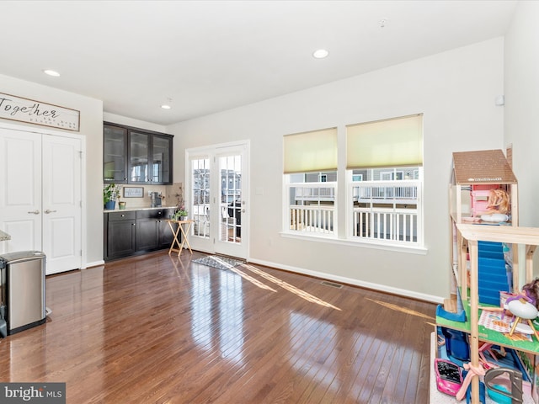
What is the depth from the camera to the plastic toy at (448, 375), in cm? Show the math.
Opposite edges: (447, 360), (448, 395)
True span across the line of sight: about 20.6 cm
Apparent span = sqrt((448 - 447)^2 + (395 - 360)^2) = 35 px
Focal length: about 260 px
Distance = focal length * true span / apparent span = 260 * 20.6 / 35 = 153.0 cm
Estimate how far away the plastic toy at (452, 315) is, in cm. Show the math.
Opposite edges: (435, 310), (466, 317)
True span across the line of sight: about 17.7 cm
Apparent span = sqrt((466 - 435)^2 + (317 - 310)^2) = 32 px
Distance = focal length * true span / apparent span = 260 * 17.7 / 32 = 143.8 cm
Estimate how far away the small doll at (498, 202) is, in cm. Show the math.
Opposite edges: (499, 188), (499, 213)
True span across the line of sight: about 18.0 cm
Apparent span = 213 - 188 = 25 px
Distance = focal length * true span / apparent span = 260 * 18.0 / 25 = 187.2 cm
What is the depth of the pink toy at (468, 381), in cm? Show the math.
Opposite edges: (470, 362), (460, 401)
True span across the line of sight: about 20.0 cm
Apparent span = sqrt((470 - 460)^2 + (401 - 362)^2) = 40 px
Distance = focal length * true span / apparent span = 260 * 20.0 / 40 = 130.0 cm
